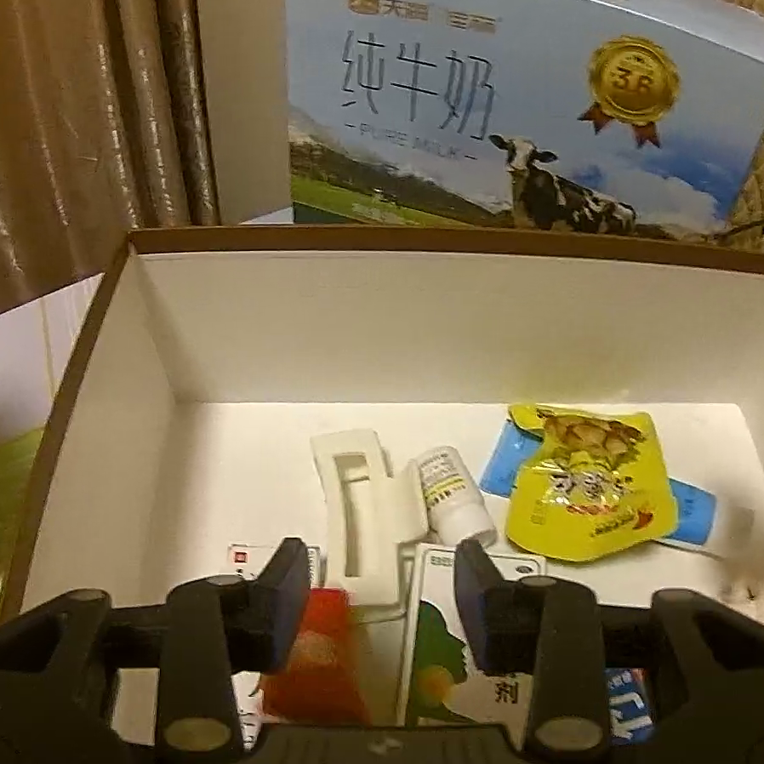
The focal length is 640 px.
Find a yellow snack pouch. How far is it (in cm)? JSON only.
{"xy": [588, 488], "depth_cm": 28.5}
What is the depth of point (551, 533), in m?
0.28
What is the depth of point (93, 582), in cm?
20.8
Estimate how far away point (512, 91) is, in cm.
29.9
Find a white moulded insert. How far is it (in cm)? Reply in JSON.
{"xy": [358, 505], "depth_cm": 27.9}
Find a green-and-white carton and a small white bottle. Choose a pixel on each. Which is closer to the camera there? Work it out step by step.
Green-and-white carton: pixel (443, 641), depth ≈ 23.3 cm
Small white bottle: pixel (452, 497), depth ≈ 28.1 cm
Depths: 23.3 < 28.1
Closer: green-and-white carton
